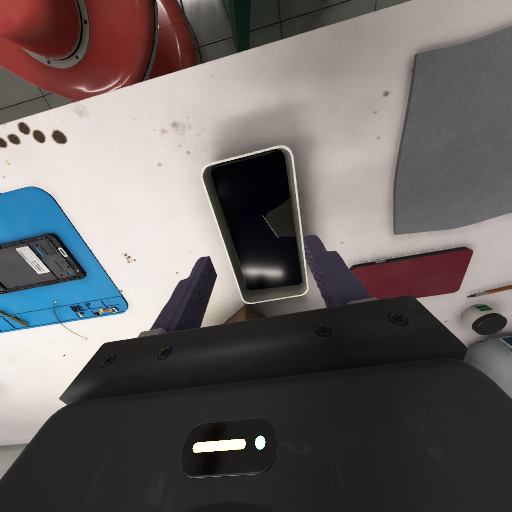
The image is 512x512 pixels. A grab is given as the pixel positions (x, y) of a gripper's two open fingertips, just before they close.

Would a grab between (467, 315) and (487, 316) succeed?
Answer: No

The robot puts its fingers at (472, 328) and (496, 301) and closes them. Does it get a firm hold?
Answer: Yes

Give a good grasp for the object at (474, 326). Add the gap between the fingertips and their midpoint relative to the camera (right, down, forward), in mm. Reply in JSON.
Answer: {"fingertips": [[458, 326], [498, 303]], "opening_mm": 61, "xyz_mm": [345, 93, 298]}

